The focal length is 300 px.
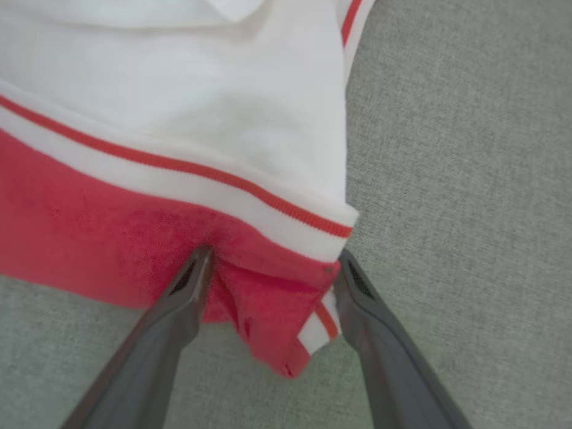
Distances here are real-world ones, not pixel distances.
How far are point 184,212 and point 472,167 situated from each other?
0.11m

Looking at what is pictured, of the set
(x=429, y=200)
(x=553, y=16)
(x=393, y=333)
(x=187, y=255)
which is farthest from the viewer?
(x=553, y=16)

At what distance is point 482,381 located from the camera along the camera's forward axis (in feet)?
0.38

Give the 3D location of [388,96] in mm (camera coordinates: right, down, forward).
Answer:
(40, -47, 119)

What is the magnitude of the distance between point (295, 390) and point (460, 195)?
0.10m

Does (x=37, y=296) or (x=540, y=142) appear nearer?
(x=37, y=296)

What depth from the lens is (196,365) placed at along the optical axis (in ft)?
0.32

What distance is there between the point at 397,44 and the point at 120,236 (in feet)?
0.42

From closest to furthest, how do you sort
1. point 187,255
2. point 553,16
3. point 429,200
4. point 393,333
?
point 393,333, point 187,255, point 429,200, point 553,16

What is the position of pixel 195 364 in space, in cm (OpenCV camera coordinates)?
(-3.0, 4.9, 9.7)

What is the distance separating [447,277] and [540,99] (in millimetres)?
97

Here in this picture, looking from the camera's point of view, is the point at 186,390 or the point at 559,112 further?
the point at 559,112

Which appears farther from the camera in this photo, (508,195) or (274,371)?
(508,195)

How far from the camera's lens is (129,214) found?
90 mm

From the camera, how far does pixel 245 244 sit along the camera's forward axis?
91mm

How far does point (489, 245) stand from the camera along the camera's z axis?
12.1 centimetres

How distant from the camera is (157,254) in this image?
0.09 metres

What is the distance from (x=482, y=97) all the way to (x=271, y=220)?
110 millimetres

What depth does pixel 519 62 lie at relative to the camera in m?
0.14

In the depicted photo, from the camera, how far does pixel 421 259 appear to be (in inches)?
4.51

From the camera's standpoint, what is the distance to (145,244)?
92 mm

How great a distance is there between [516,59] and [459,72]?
0.117 feet

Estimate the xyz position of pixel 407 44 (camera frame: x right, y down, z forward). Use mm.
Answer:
(50, -70, 125)
